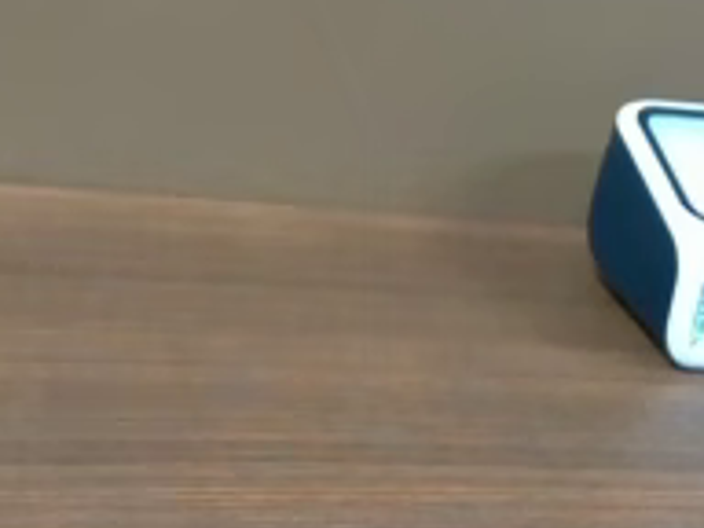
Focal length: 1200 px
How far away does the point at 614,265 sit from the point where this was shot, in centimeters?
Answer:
60.3
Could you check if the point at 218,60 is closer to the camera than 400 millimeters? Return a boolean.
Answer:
false
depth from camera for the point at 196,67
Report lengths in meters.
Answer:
0.606
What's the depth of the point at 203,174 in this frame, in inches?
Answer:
24.9
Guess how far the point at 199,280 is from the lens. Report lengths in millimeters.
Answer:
554
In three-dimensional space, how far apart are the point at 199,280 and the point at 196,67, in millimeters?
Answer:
119
